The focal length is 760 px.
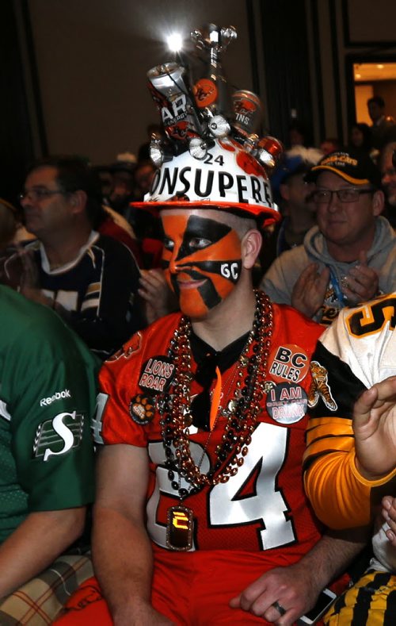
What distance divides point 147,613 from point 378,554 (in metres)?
0.66

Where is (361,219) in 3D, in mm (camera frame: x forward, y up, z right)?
(3826, 472, 826)

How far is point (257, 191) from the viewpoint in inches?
94.9

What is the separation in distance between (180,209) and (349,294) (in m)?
1.35

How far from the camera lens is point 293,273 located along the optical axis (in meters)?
4.08

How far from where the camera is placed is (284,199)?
525 cm

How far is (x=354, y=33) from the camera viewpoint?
11.6 meters

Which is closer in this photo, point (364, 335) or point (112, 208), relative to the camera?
point (364, 335)

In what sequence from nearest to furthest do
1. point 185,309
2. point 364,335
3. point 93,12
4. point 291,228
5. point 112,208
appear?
point 364,335 → point 185,309 → point 291,228 → point 112,208 → point 93,12

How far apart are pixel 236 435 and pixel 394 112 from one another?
43.3 feet

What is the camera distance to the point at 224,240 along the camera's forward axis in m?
2.38

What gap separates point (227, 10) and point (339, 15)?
181 cm

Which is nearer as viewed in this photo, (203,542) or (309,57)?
(203,542)

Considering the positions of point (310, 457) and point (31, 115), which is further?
point (31, 115)

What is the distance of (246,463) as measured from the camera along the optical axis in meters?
2.29

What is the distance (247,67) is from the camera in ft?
36.6

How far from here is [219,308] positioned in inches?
95.2

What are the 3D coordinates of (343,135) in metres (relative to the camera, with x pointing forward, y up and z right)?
(11.67, 2.73, 2.24)

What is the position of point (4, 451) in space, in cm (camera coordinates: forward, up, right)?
(229, -42, -59)

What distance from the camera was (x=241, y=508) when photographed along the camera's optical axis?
89.1 inches

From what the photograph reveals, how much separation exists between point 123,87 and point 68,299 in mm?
7646

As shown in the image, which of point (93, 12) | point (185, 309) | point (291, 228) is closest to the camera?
point (185, 309)

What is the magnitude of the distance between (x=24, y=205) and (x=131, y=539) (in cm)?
265
